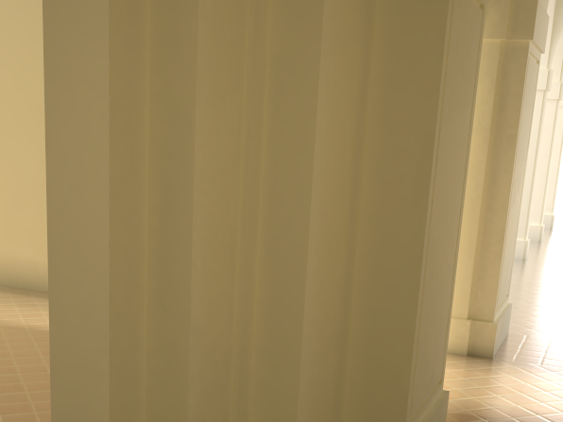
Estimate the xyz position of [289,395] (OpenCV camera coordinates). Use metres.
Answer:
(0.05, 1.09, 4.83)

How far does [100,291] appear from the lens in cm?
394

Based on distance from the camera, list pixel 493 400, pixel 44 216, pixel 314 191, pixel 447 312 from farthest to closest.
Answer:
1. pixel 44 216
2. pixel 493 400
3. pixel 447 312
4. pixel 314 191

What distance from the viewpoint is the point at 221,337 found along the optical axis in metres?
4.54

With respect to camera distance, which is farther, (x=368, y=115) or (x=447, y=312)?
(x=447, y=312)

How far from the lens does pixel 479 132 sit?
9.64 m

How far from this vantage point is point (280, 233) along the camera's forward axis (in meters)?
4.78

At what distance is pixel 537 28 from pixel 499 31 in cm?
58

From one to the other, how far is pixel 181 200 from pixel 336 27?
1.42 meters

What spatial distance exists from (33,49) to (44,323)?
395cm

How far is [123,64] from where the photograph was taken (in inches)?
155

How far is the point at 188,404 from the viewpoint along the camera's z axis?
4.22 meters

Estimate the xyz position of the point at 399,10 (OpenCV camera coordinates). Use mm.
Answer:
(731, -1222, 5463)

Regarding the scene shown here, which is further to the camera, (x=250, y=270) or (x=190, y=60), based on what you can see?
(x=250, y=270)

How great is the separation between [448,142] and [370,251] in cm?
94

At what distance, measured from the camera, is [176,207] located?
4151mm

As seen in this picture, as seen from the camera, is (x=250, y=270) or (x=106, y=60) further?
(x=250, y=270)

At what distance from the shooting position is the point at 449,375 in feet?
29.3

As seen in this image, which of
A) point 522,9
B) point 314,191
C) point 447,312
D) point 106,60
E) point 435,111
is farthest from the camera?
point 522,9

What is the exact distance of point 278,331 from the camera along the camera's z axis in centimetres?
483

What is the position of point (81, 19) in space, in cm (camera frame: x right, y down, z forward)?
(-88, -83, 386)

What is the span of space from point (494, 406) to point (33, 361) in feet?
15.6

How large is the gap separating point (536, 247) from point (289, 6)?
56.7ft
